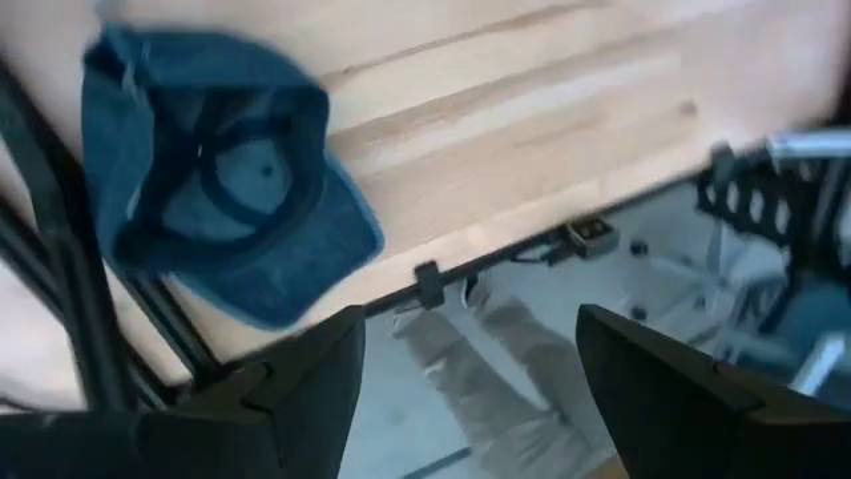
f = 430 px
Along where the gripper points, the separation between its tips and the blue hat @ (229, 205) is 215 millimetres.
For the fingers to line up with the blue hat @ (229, 205), the hand should shift 161 millimetres left.
